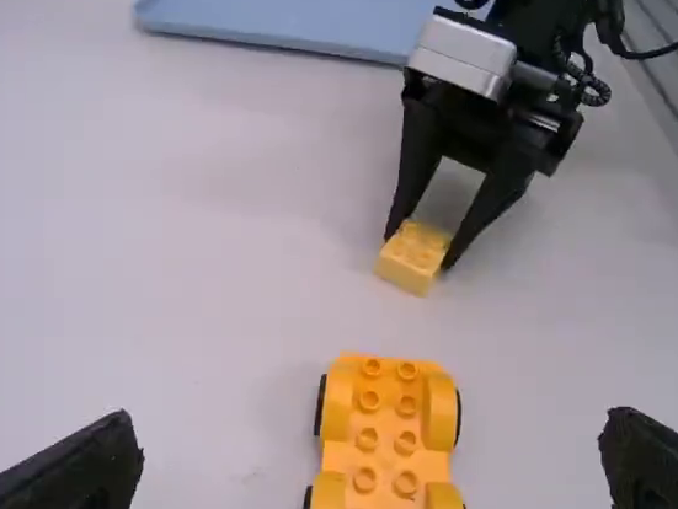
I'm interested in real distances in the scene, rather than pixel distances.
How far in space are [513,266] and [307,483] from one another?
0.177m

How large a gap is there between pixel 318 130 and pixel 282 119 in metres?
0.031

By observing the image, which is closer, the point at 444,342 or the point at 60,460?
the point at 60,460

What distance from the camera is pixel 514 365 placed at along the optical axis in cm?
24.6

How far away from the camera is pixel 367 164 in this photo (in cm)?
35.4

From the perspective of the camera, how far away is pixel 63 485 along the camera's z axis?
0.074 metres

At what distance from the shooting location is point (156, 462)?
0.676ft

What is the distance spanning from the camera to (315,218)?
0.312 m

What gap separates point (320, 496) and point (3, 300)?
0.200 metres

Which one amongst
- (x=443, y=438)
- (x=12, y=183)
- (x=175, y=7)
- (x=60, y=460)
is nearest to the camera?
(x=60, y=460)

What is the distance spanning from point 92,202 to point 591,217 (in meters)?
0.334

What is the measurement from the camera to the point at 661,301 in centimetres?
28.1

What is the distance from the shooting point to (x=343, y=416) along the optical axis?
19.3 cm

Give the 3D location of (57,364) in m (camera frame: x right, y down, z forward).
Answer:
(-0.134, 0.053, 0.235)

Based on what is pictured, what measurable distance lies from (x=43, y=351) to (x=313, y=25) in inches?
16.08

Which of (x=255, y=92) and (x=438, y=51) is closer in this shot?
(x=438, y=51)

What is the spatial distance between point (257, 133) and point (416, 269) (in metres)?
0.182

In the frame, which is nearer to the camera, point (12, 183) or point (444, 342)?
point (444, 342)

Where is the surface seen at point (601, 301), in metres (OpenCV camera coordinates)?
(0.158, 0.029, 0.279)

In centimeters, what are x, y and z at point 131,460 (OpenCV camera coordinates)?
(-4.0, 4.0, 9.4)

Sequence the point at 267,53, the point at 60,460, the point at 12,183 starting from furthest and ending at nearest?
the point at 267,53 → the point at 12,183 → the point at 60,460

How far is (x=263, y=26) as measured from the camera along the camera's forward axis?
495mm

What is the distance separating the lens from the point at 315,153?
0.360 meters
